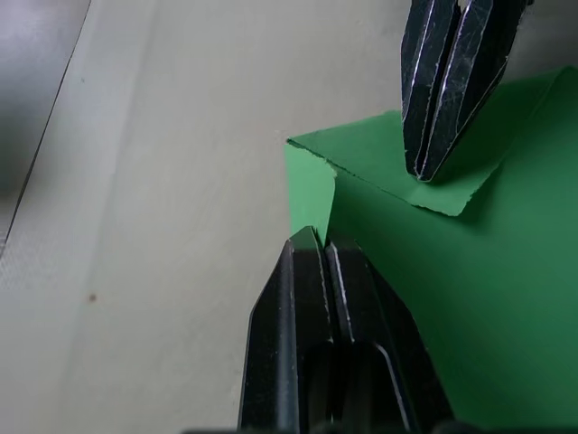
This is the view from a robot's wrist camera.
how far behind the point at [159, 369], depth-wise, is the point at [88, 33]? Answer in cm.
9.3 cm
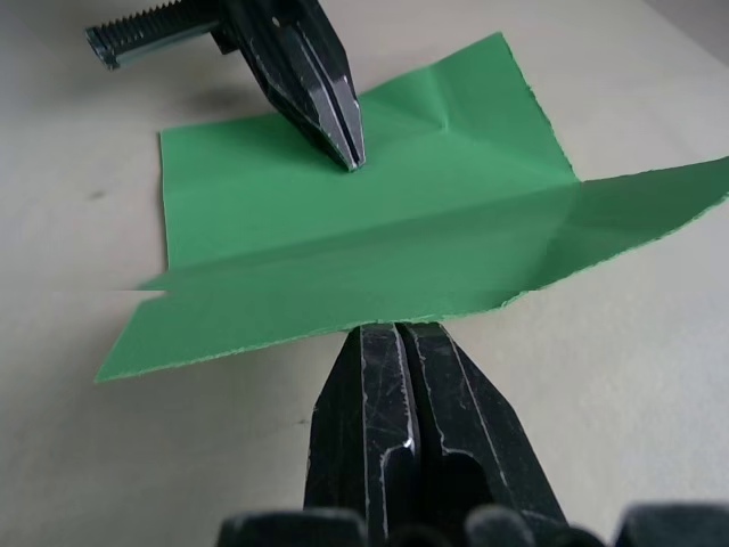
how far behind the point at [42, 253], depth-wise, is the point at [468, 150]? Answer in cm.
3.9 cm
